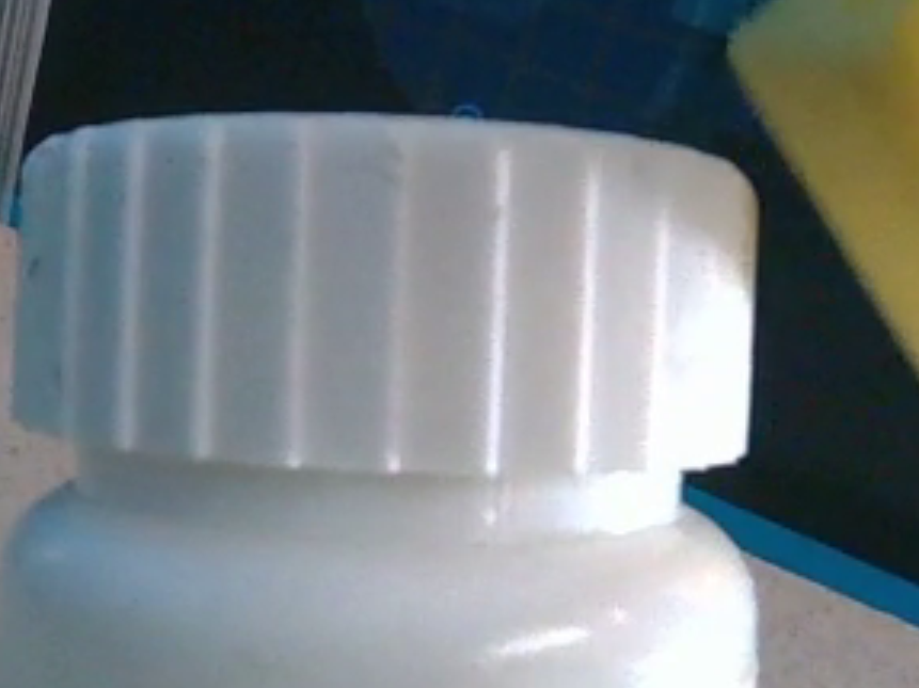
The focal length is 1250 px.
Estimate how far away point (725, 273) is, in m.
0.06
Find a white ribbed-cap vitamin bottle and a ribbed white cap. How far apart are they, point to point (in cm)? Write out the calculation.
White ribbed-cap vitamin bottle: pixel (376, 644), depth ~ 5.2 cm
Ribbed white cap: pixel (353, 292), depth ~ 5.3 cm
Difference across the image ~ 1.5 cm
Depth difference = 5.3 - 5.2 = 0.1 cm
Total distance = sqrt(difference across the image**2 + depth difference**2) = sqrt(1.5**2 + 0.1**2) = 1.5 cm
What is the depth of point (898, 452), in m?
0.60
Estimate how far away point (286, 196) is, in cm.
5.3
